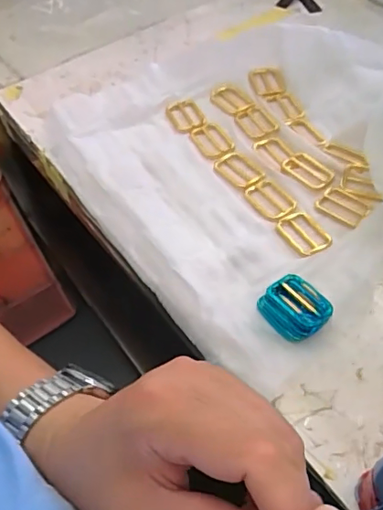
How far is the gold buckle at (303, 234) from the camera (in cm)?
42.0
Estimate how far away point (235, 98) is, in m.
0.521
